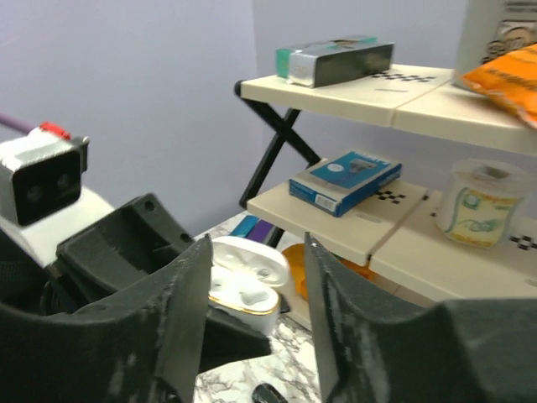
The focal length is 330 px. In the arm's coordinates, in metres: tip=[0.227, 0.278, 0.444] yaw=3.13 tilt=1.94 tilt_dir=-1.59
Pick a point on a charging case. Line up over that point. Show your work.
Charging case: pixel (250, 270)
Where the gripper would land: (261, 318)
Offset right in the image ~ -0.006 m
Offset up in the image ~ 0.027 m
Image right, in the arm's axes = (cos(yaw), sin(yaw)) = (cos(3.13), sin(3.13)) = (-1.000, 0.012)
Image up, in the arm's axes = (-sin(yaw), cos(yaw)) = (-0.012, -1.000)
Move = offset right * image right + offset up * image up = -0.006 * (-1.000, 0.012) + 0.027 * (-0.012, -1.000) = (0.006, -0.027) m
Goal = tip + move = (0.227, 0.278) + (0.006, -0.027) = (0.233, 0.251) m
Distance to move = sqrt(0.006**2 + (-0.027)**2) = 0.028 m
Lined up before moving (within 0.02 m)? 0.028 >= 0.02, so no
